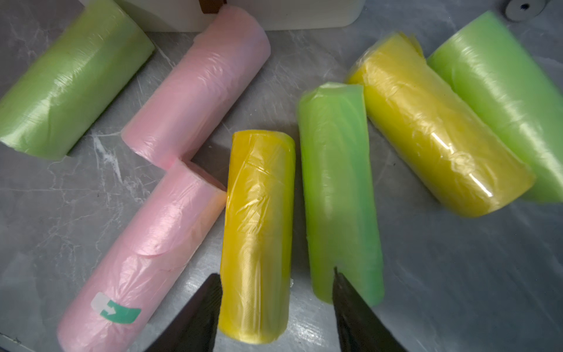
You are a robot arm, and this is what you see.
<question>What is the Euclidean distance from the gripper fingertips to the labelled pink roll located at (143, 243)? Use a full sentence.</question>
<answer>The labelled pink roll located at (143, 243) is located 91 millimeters from the end effector's fingertips.</answer>
<question>What is the Euclidean distance from the gripper fingertips to the outer green roll located at (69, 82)? Use a full sentence.</question>
<answer>The outer green roll located at (69, 82) is located 210 millimeters from the end effector's fingertips.</answer>
<question>What is the Euclidean distance from the gripper fingertips to the plain pink roll located at (195, 88)? Use a full sentence.</question>
<answer>The plain pink roll located at (195, 88) is located 132 millimeters from the end effector's fingertips.</answer>
